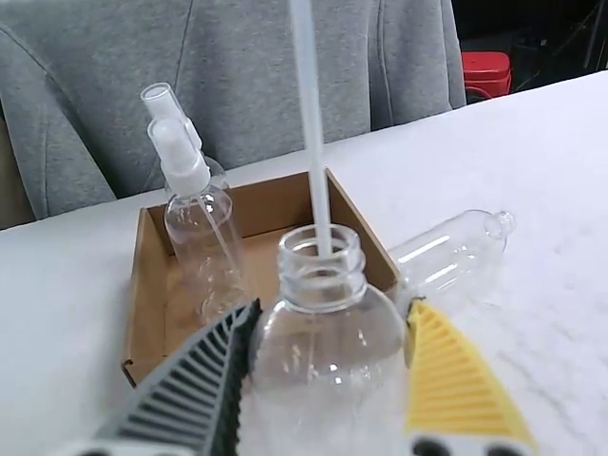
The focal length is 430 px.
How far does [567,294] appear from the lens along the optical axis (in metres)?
0.28

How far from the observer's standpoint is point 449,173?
0.44m

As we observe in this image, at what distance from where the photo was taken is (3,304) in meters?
0.39

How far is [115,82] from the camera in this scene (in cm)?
42.5

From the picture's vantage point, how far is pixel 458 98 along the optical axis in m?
0.54

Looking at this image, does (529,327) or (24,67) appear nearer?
(529,327)

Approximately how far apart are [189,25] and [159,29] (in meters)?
0.03

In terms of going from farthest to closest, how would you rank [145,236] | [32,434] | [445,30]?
[445,30] → [145,236] → [32,434]

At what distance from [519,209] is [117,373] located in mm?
339

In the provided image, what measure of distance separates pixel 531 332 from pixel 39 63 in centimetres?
46.3

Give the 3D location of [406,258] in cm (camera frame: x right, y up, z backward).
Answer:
(7.9, -2.3, -33.7)

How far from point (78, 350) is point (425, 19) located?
465 millimetres

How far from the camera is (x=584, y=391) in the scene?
227 mm

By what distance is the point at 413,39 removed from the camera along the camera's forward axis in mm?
485

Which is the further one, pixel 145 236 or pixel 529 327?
pixel 145 236

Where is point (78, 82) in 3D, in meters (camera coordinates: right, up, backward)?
(-0.220, 0.144, -0.418)

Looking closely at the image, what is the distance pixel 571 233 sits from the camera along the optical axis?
331 mm

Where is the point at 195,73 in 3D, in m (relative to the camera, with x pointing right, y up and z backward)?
(-0.112, 0.159, -0.437)

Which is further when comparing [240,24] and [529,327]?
[240,24]

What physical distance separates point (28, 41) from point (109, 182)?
167 millimetres

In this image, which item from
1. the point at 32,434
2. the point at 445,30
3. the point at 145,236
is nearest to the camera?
the point at 32,434

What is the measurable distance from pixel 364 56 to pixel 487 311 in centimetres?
31.9

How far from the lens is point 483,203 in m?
0.38
